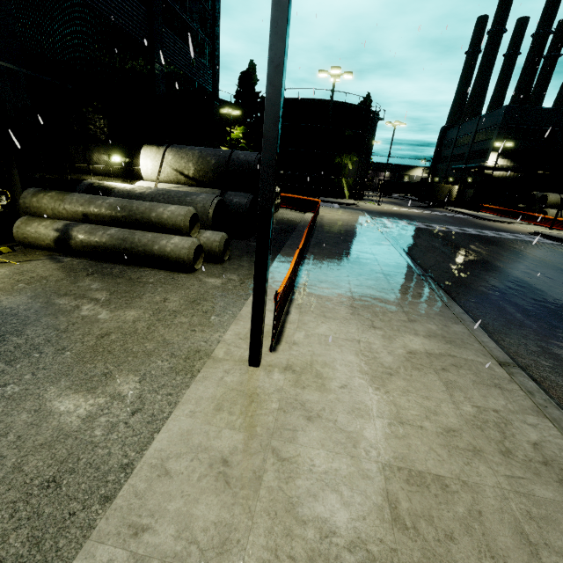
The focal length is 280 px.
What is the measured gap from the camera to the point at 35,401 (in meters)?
3.60

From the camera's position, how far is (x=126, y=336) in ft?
16.7

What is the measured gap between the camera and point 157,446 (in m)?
3.04

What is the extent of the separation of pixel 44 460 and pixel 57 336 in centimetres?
258

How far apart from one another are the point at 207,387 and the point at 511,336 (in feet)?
23.5

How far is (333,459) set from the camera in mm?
3098

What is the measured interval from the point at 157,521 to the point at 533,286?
13737 millimetres

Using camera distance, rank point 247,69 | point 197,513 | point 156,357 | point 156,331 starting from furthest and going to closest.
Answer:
point 247,69
point 156,331
point 156,357
point 197,513

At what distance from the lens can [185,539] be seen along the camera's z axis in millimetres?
2314

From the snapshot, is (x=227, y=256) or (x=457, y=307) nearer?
(x=457, y=307)

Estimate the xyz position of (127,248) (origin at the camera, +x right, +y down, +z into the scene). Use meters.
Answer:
(-4.43, -0.95, 8.13)

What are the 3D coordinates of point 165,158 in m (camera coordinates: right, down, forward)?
(-5.36, -5.68, 13.03)

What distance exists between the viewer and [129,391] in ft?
12.8

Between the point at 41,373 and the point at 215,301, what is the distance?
3.37 m

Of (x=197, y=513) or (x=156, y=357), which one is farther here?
(x=156, y=357)

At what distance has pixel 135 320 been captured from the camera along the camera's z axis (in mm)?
5602

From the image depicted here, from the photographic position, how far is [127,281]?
7.28 metres

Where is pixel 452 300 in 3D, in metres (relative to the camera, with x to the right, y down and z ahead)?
(4.75, 0.52, 7.81)

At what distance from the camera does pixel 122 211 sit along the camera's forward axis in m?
8.45

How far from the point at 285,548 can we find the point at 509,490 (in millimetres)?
2459

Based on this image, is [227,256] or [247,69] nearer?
[227,256]

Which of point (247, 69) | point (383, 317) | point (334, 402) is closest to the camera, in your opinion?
point (334, 402)

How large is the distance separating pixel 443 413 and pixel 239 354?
10.2 feet
